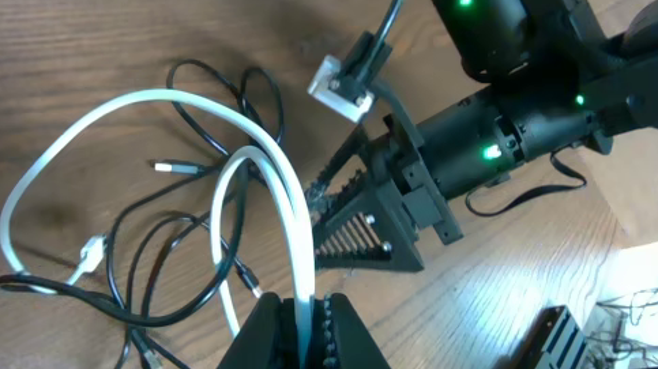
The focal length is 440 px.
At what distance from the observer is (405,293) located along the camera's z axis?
1.493 ft

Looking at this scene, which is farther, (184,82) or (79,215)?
(184,82)

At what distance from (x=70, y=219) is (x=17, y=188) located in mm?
38

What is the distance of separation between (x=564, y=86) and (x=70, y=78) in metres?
0.335

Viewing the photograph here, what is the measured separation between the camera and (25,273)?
26.0cm

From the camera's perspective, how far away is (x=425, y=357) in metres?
0.443

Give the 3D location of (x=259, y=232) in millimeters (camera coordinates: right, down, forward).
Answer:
(-59, 40, 376)

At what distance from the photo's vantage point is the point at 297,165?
1.397 feet

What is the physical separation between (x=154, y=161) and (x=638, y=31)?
31.7cm

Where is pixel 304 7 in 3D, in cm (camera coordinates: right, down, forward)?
(-2.9, -21.0, 51.5)

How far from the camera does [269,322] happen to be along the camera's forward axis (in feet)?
0.259

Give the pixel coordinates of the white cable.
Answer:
(271, 183)

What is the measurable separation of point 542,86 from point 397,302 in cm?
26.0

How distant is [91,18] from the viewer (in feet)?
1.130

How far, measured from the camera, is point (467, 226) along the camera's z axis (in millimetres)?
559

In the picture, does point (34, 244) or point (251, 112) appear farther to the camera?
point (251, 112)

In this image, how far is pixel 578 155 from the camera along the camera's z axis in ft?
2.798

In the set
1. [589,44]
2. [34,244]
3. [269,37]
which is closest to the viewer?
[589,44]
